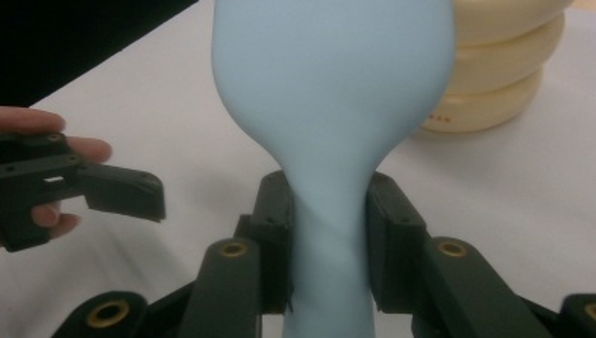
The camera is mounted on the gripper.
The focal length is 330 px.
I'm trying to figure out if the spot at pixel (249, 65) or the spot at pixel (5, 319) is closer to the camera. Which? Looks like the spot at pixel (249, 65).
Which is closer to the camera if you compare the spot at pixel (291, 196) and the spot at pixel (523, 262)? the spot at pixel (291, 196)
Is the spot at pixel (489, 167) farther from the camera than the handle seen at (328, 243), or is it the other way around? The spot at pixel (489, 167) is deeper.
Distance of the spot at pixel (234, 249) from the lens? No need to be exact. 3 inches, roughly.
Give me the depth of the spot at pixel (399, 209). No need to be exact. Approximately 3 inches.
